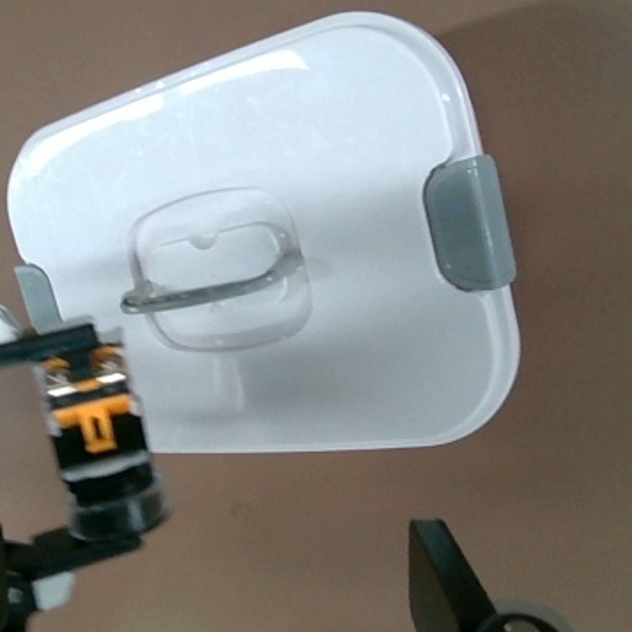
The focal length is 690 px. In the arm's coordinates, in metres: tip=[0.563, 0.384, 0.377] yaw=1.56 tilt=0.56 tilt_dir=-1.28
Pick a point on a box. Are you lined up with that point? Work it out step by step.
Box: at (354, 142)
Going straight down, the gripper lands at: (450, 297)
Error right in the picture ≈ -0.054 m
Error up in the picture ≈ 0.076 m
Picture right, in the arm's axes = (cos(yaw), sin(yaw)) = (cos(1.56), sin(1.56)) = (0.011, 1.000)
Picture up, in the arm's axes = (-sin(yaw), cos(yaw)) = (-1.000, 0.011)
Move = error right × picture right + error up × picture up = -0.054 × (0.011, 1.000) + 0.076 × (-1.000, 0.011) = (-0.077, -0.053) m
Goal = tip + move = (0.563, 0.384) + (-0.077, -0.053) = (0.486, 0.331) m
Length of the move = √((-0.077)² + (-0.053)²) = 0.093 m
Lined up (within 0.02 m)? 0.093 ≥ 0.02, so no
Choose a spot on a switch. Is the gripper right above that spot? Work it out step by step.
Switch: at (92, 427)
Going straight down, the gripper lands at: (450, 297)
Error right in the picture ≈ -0.074 m
Error up in the picture ≈ -0.009 m
Picture right, in the arm's axes = (cos(yaw), sin(yaw)) = (cos(1.56), sin(1.56)) = (0.011, 1.000)
Picture up, in the arm's axes = (-sin(yaw), cos(yaw)) = (-1.000, 0.011)
Move = error right × picture right + error up × picture up = -0.074 × (0.011, 1.000) + (-0.009) × (-1.000, 0.011) = (0.008, -0.074) m
Goal = tip + move = (0.563, 0.384) + (0.008, -0.074) = (0.571, 0.310) m
Length of the move = √(0.008² + (-0.074)²) = 0.074 m
Lined up (within 0.02 m)? 0.074 ≥ 0.02, so no
